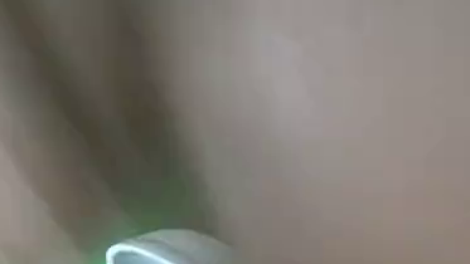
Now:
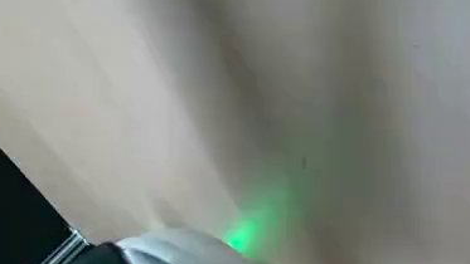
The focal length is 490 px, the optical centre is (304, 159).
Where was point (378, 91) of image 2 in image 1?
[210, 124]
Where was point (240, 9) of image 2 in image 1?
[75, 47]
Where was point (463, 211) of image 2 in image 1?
[300, 235]
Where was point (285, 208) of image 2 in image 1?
hidden
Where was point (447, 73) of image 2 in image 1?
[264, 107]
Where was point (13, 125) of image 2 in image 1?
out of view
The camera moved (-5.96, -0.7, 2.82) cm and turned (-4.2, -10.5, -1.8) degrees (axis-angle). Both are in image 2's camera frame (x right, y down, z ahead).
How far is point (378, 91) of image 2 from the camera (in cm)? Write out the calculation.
In image 1: (210, 124)
Lens distortion: small
With the camera's turn undone = (210, 124) rotated by (4.2, 10.5, 1.8) degrees = (302, 87)
Disparity in x = 302 - 378 = -76 px
Pixels from centre = 302 - 304 = -2 px
Depth = (focal length × move right - pixels from centre × move ahead) / disparity = (490 × (-5.96) - (-2) × 2.82) / (-76) = (-2920.4 - (-5.64)) / (-76) = -2914.76 / (-76) = 38.4 cm
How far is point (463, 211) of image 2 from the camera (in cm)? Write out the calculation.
In image 1: (300, 235)
Lens distortion: small
With the camera's turn undone = (300, 235) rotated by (4.2, 10.5, 1.8) degrees = (388, 201)
Disparity in x = 388 - 463 = -75 px
Pixels from centre = 388 - 304 = 84 px
Depth = (focal length × move right - pixels from centre × move ahead) / disparity = (490 × (-5.96) - 84 × 2.82) / (-75) = (-2920.4 - 236.88) / (-75) = -3157.28 / (-75) = 42.1 cm
